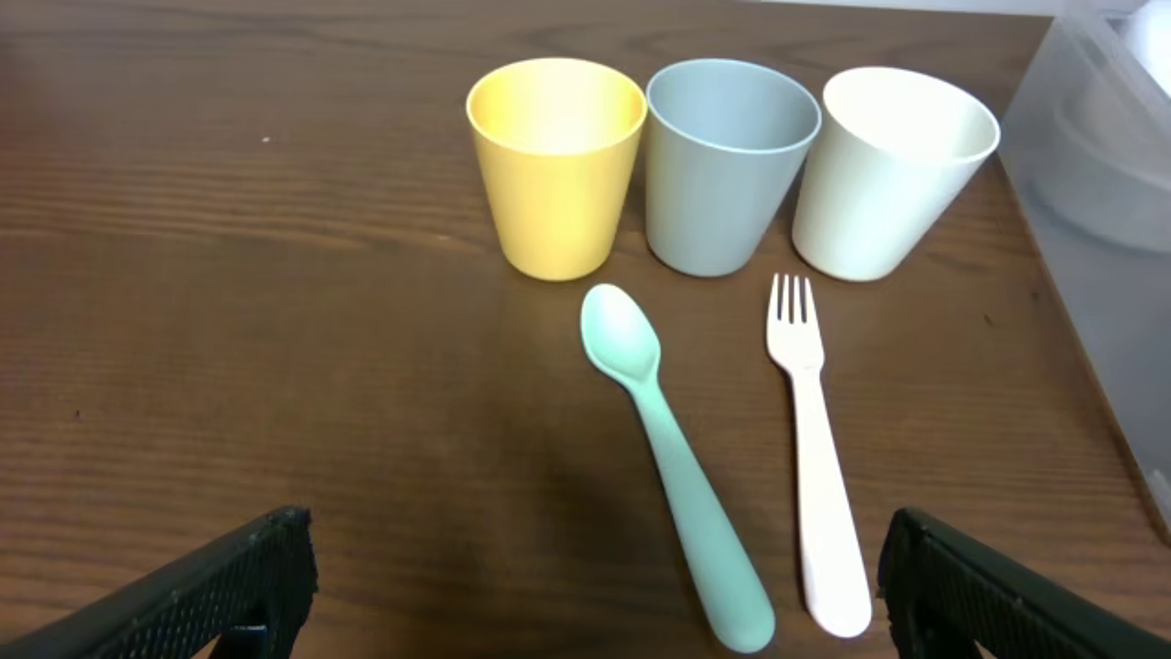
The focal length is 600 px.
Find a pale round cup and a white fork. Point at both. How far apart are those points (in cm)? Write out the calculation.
Pale round cup: at (924, 130), depth ~ 28.8 cm
White fork: at (835, 586), depth ~ 20.2 cm
Gap in the image plane ~ 20.2 cm
Depth gap = 28.8 - 20.2 = 8.6 cm
Straight-line distance = sqrt(gap in the image plane**2 + depth gap**2) = sqrt(20.2**2 + 8.6**2) = 22.0 cm
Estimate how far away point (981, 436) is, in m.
0.252
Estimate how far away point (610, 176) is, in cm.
24.8
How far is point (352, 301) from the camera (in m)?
0.283
